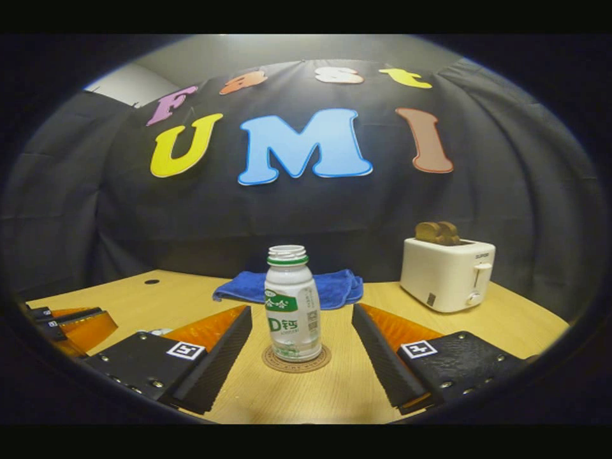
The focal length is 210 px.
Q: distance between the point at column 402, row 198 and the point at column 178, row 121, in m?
0.958 m
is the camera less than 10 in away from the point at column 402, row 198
no
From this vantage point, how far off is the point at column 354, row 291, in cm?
46.8 cm
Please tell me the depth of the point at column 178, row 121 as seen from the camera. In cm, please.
69.4 cm
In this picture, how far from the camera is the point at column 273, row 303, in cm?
21.1 cm
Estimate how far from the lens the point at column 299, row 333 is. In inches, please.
8.3 in
